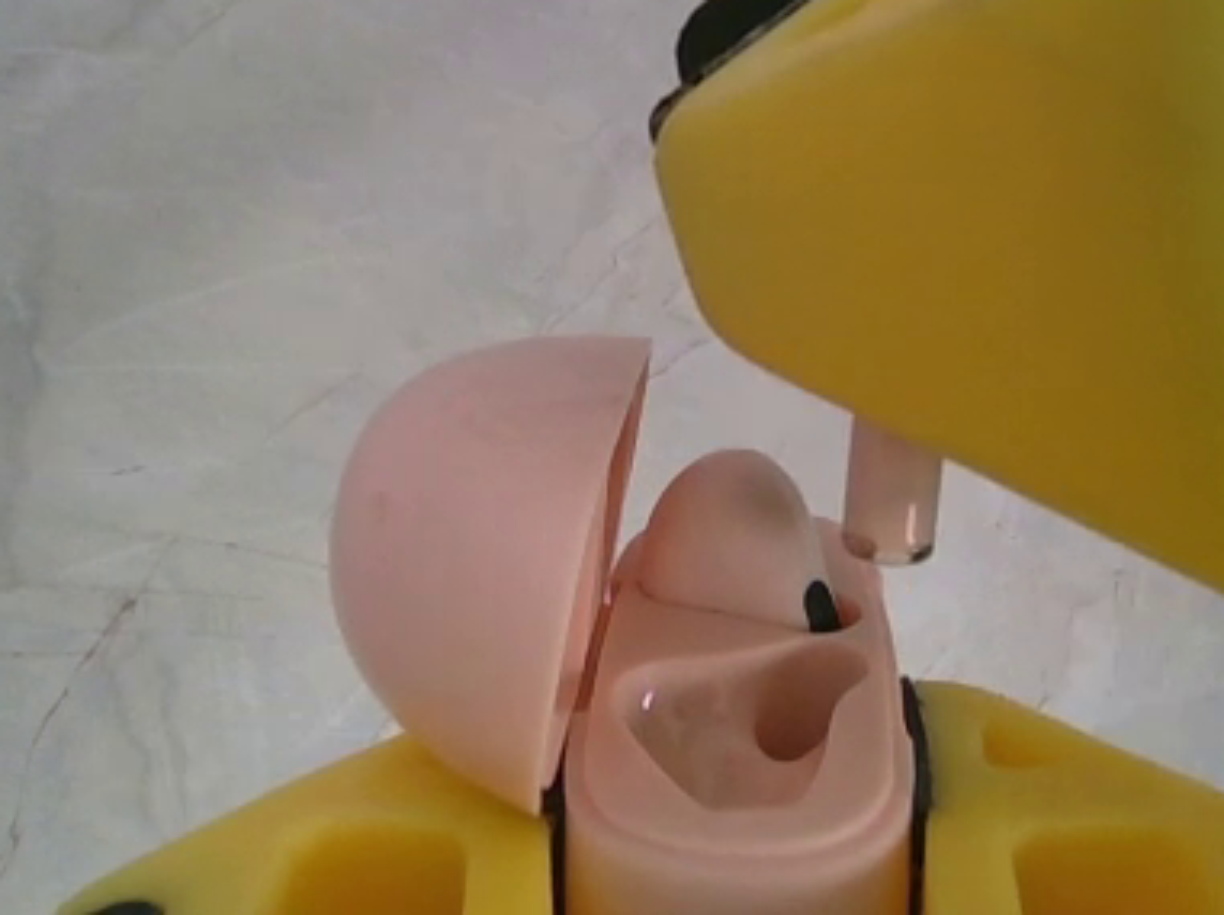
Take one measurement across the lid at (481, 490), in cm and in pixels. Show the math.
True span ≈ 2.6 cm
Endpoints: (431, 749), (511, 342)
Span in the image = √((511 − 431)² + (749 − 342)²) = 415 px
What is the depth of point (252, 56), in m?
0.275
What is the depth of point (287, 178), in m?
0.261
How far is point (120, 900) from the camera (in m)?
0.061
